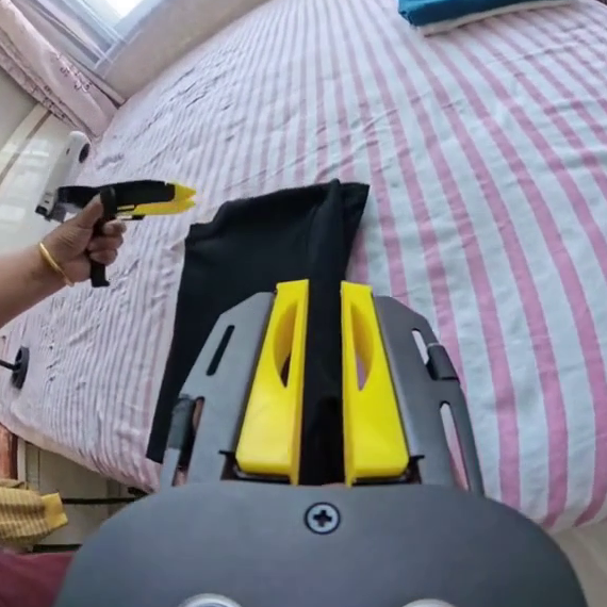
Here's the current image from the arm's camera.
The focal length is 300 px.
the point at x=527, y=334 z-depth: 25 centimetres
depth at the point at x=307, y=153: 54 centimetres
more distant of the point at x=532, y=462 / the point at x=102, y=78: The point at x=102, y=78
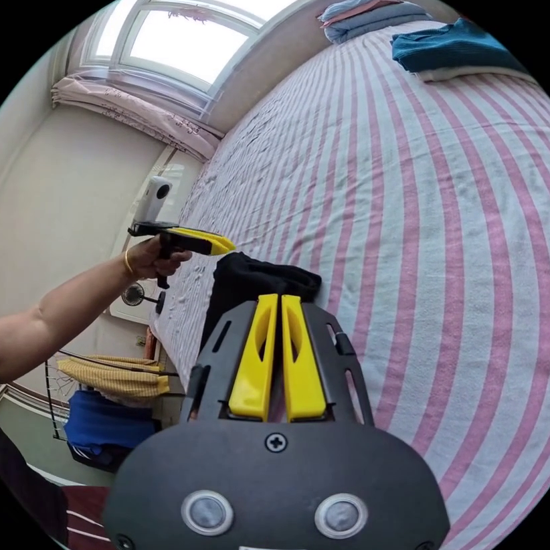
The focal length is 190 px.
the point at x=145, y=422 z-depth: 114 centimetres
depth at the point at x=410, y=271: 17 centimetres
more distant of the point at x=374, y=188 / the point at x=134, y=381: The point at x=134, y=381
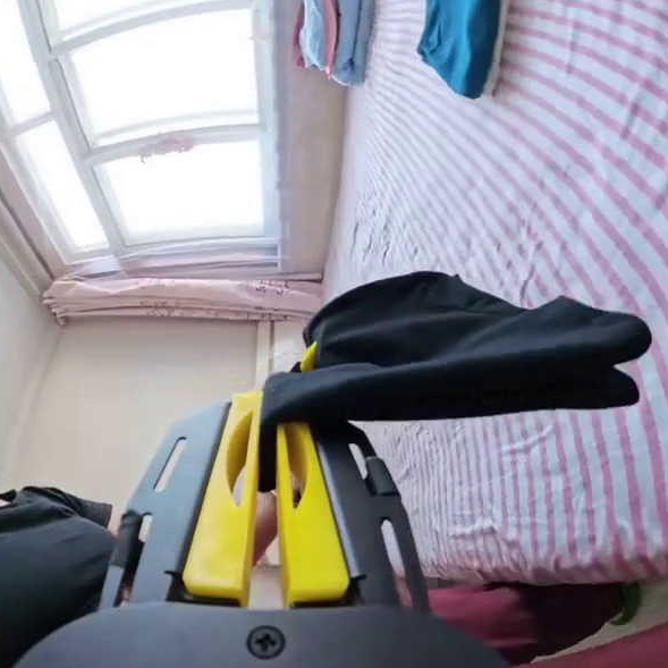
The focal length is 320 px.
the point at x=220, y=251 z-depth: 340 centimetres
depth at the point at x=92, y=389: 285 centimetres
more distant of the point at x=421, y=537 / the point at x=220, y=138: The point at x=220, y=138
